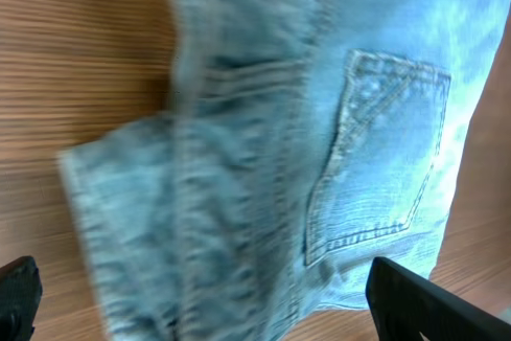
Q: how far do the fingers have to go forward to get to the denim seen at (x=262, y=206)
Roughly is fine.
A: The approach-axis offset between the TCP and the denim seen at (x=262, y=206) is 10 cm.
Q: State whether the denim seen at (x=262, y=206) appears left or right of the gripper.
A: The side of the gripper that the denim seen at (x=262, y=206) is on is the right.
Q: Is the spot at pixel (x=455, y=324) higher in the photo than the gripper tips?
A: No.
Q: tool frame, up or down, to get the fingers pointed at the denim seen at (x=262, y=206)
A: In the gripper's frame, the vertical direction toward the denim seen at (x=262, y=206) is down.
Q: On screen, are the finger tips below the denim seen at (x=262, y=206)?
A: Yes.
